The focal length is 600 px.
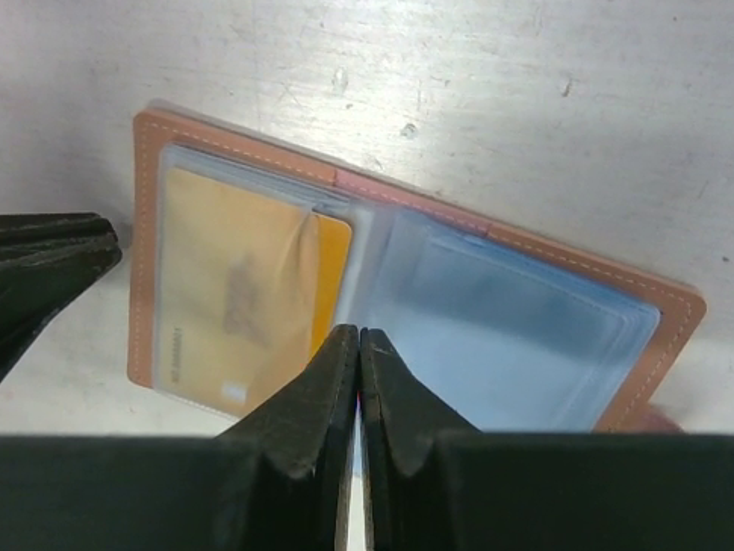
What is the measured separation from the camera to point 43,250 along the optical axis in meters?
0.16

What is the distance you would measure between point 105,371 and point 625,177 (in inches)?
7.62

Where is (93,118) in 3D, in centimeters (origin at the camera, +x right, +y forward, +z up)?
(-7.9, 17.1, 4.6)

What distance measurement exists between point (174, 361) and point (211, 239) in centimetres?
5.6

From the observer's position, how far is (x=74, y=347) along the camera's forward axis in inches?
8.88

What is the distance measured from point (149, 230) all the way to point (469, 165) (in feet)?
0.33

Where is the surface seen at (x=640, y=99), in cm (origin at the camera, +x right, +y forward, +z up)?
(6.1, 13.1, 3.9)

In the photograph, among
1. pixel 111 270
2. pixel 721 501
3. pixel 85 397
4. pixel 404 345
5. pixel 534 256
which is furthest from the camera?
pixel 85 397

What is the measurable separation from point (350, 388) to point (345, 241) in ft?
0.21

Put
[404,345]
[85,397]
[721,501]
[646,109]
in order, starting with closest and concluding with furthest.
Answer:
[721,501] < [646,109] < [404,345] < [85,397]

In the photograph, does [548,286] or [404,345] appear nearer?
[548,286]

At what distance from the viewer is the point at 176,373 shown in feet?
0.70

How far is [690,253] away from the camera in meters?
0.15

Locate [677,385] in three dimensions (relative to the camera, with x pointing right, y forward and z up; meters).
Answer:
(0.087, 0.166, -0.031)

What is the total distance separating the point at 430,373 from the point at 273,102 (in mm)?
90

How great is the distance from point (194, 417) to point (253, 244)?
0.09 metres

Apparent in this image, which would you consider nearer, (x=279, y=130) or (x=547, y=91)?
(x=547, y=91)

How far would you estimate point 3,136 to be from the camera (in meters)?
0.18

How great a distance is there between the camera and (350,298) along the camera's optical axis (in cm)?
17.5

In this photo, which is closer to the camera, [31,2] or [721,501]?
[721,501]

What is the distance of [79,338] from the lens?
222 mm

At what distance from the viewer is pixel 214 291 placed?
188 mm

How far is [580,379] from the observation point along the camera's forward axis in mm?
170
